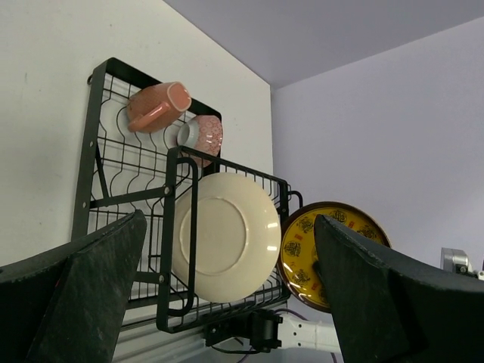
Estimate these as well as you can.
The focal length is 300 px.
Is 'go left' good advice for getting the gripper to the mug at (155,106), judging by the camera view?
Yes
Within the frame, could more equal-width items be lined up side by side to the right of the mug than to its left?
Yes
